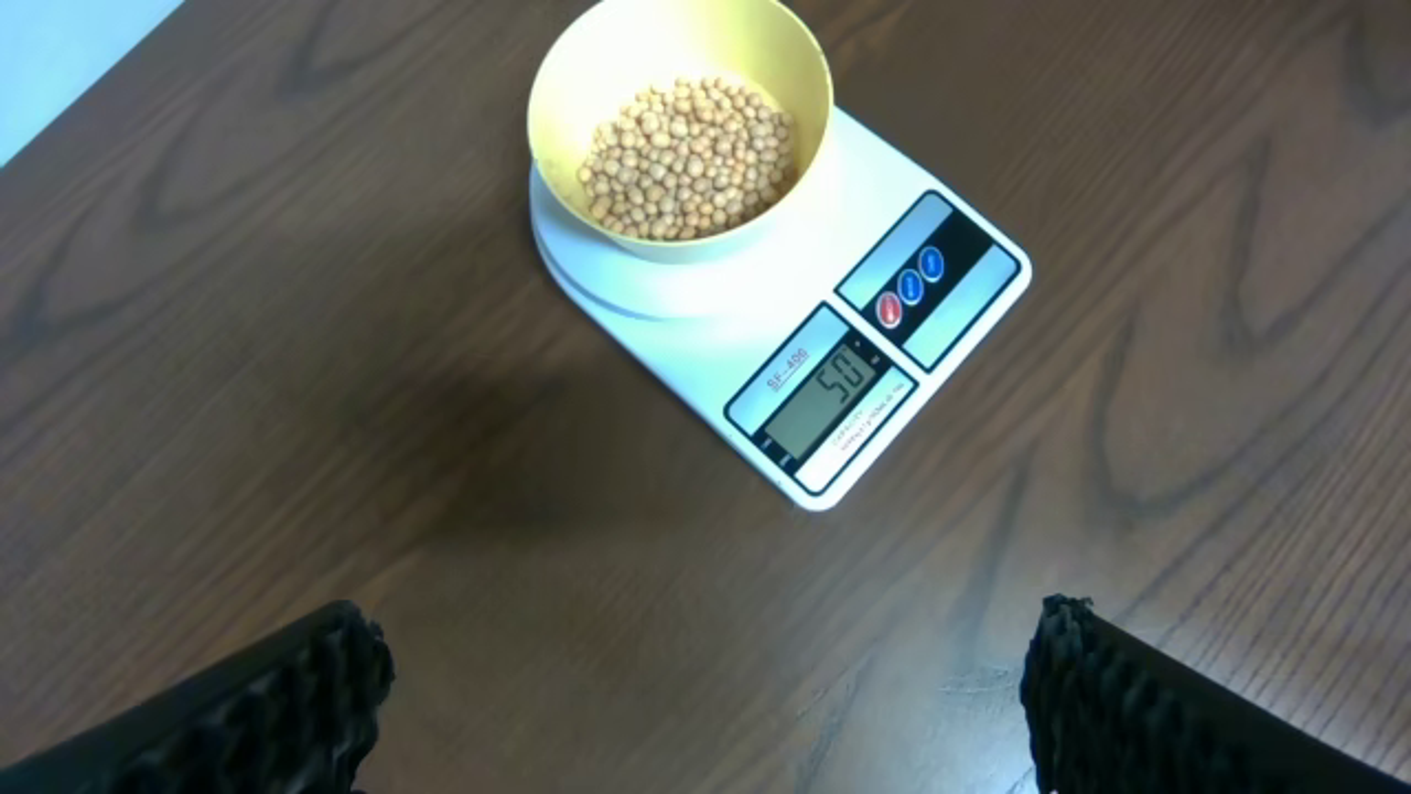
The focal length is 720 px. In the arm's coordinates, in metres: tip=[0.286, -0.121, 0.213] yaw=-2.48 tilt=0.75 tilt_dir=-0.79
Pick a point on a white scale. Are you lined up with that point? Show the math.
White scale: pixel (805, 334)
Going straight down, the gripper lands at: (763, 624)
Offset right in the image ≈ 0.020 m
Offset up in the image ≈ 0.121 m
Image right, in the arm's axes = (cos(yaw), sin(yaw)) = (cos(-2.48), sin(-2.48)) = (-0.789, -0.614)
Image up, in the arm's axes = (-sin(yaw), cos(yaw)) = (0.614, -0.789)
Move = offset right × image right + offset up × image up = 0.020 × (-0.789, -0.614) + 0.121 × (0.614, -0.789) = (0.059, -0.108) m
Target = tip + move = (0.286, -0.121) + (0.059, -0.108) = (0.345, -0.229) m
Length of the move = √(0.059² + (-0.108)²) = 0.123 m
Lined up (within 0.02 m)? 0.123 ≥ 0.02, so no
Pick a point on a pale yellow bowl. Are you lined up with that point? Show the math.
Pale yellow bowl: pixel (640, 43)
Going straight down, the gripper lands at: (763, 624)
Offset right in the image ≈ -0.048 m
Offset up in the image ≈ 0.239 m
Image right, in the arm's axes = (cos(yaw), sin(yaw)) = (cos(-2.48), sin(-2.48)) = (-0.789, -0.614)
Image up, in the arm's axes = (-sin(yaw), cos(yaw)) = (0.614, -0.789)
Move = offset right × image right + offset up × image up = -0.048 × (-0.789, -0.614) + 0.239 × (0.614, -0.789) = (0.185, -0.159) m
Target = tip + move = (0.286, -0.121) + (0.185, -0.159) = (0.471, -0.280) m
Length of the move = √(0.185² + (-0.159)²) = 0.244 m
Lined up (within 0.02 m)? 0.244 ≥ 0.02, so no
